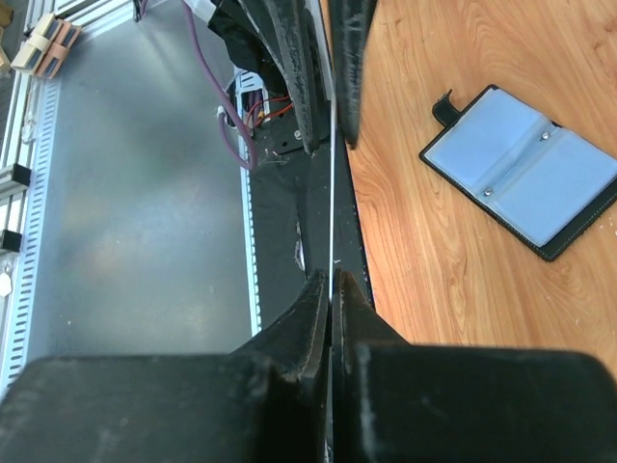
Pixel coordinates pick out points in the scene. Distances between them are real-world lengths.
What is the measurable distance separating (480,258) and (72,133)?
0.625 m

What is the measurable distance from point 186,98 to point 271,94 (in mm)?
149

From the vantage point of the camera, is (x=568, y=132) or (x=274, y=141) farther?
(x=274, y=141)

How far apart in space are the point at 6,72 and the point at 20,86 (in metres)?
2.416

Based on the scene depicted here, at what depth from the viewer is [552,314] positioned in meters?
0.323

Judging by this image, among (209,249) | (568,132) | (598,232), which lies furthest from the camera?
(209,249)

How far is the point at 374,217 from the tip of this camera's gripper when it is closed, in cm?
27.3

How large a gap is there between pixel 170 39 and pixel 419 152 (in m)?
0.445

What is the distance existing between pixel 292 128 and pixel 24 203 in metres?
0.462

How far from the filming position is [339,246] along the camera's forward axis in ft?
1.368

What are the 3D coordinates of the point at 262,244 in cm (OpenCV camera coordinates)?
(-4.9, 1.4, 45.1)

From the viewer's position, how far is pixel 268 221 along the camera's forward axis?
1.498 feet

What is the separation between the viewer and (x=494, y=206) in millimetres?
358

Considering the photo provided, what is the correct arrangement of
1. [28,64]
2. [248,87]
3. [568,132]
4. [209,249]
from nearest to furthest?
[568,132] < [209,249] < [248,87] < [28,64]

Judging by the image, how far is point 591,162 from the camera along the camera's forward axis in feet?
1.098

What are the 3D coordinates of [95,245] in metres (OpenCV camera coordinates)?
(-0.281, 0.018, 0.561)

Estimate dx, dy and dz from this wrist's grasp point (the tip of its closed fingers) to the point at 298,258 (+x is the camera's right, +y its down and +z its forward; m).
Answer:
(-0.012, 0.010, 0.279)

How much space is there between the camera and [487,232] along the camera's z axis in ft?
1.192

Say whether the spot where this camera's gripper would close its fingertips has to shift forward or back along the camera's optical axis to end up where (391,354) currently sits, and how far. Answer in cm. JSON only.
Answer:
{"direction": "back", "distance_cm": 11.6}

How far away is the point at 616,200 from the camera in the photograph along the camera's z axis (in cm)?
32.6

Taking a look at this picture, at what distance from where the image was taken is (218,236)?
1.580 feet

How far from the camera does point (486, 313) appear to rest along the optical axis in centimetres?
34.5

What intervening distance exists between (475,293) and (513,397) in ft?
1.149

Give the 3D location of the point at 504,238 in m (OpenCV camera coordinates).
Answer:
(0.174, 0.006, 0.356)

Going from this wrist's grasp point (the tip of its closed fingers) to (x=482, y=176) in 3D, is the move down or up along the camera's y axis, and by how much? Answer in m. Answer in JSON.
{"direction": "up", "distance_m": 0.068}

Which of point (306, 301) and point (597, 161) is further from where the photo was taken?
point (597, 161)

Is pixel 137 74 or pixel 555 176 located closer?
pixel 555 176
